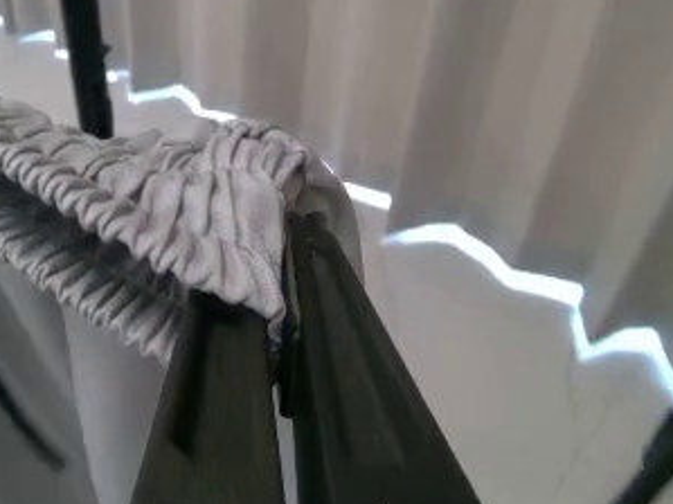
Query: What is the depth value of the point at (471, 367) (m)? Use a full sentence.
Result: The point at (471, 367) sits 1.308 m from the camera.
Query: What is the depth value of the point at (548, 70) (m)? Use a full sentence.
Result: The point at (548, 70) sits 1.228 m from the camera.
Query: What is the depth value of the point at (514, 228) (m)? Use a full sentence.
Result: The point at (514, 228) sits 1.422 m from the camera.
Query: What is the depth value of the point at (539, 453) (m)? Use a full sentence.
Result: The point at (539, 453) sits 1.199 m from the camera.
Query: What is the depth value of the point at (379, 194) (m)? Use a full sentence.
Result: The point at (379, 194) sits 1.560 m from the camera.
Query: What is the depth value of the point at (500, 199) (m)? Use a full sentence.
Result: The point at (500, 199) sits 1.412 m from the camera.
